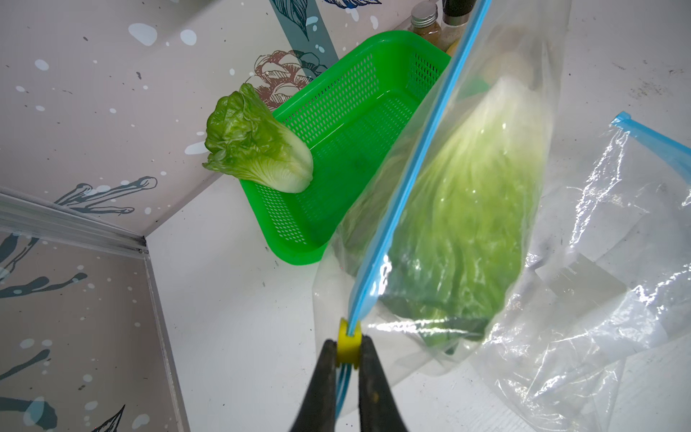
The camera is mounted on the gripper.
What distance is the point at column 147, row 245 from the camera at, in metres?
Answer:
0.545 metres
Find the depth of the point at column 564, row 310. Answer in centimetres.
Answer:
29.7 centimetres
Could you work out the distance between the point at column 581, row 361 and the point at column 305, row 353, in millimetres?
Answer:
351 millimetres
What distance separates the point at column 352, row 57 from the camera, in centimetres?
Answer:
43.2 centimetres
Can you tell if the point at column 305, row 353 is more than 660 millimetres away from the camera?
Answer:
no
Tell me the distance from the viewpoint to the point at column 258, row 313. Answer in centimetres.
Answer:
41.9 centimetres
